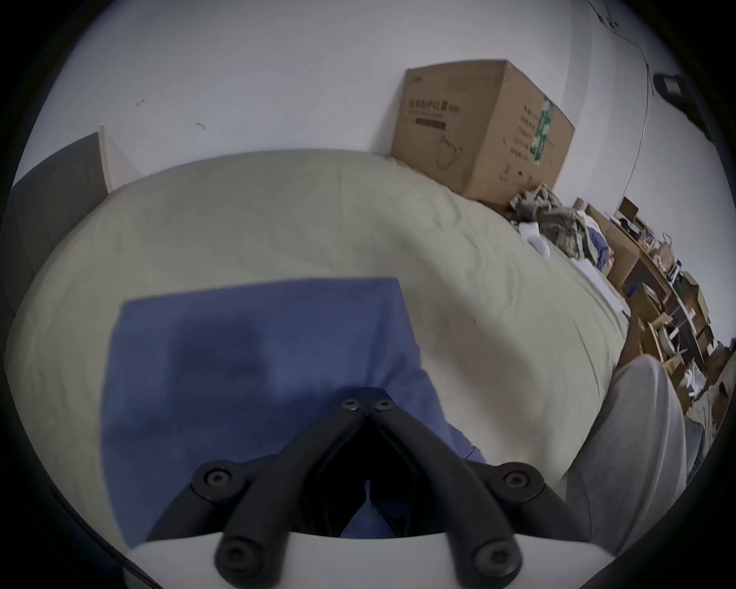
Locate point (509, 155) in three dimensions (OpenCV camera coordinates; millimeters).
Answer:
(459, -455, 516)

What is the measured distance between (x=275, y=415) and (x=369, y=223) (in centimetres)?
28.2

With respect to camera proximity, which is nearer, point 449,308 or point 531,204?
point 449,308

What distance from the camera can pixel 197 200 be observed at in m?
0.325

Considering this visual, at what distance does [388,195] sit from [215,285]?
382 millimetres

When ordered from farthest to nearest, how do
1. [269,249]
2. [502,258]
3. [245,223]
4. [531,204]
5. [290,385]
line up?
1. [531,204]
2. [502,258]
3. [245,223]
4. [269,249]
5. [290,385]

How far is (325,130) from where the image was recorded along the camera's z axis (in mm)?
802

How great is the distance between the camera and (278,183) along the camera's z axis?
412 millimetres

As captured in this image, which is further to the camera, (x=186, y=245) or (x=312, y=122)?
(x=312, y=122)

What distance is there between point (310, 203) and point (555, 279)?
0.497m

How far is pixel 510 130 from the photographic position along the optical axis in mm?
445

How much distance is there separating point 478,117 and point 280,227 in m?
0.660

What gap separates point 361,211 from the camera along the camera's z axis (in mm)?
350

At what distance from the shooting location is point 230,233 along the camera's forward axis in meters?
0.252

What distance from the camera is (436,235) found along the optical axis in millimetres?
335

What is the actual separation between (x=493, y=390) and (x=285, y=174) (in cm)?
59.3

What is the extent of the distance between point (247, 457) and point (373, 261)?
22.4cm

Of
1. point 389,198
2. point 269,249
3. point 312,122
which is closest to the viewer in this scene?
point 269,249

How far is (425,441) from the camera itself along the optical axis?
6.3 cm

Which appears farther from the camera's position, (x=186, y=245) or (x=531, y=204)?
(x=531, y=204)

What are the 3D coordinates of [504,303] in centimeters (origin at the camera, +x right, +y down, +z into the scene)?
(17.2, 1.1, 24.1)

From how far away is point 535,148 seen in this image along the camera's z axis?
0.503m

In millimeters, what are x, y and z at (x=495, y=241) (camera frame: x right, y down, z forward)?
(253, -106, 378)
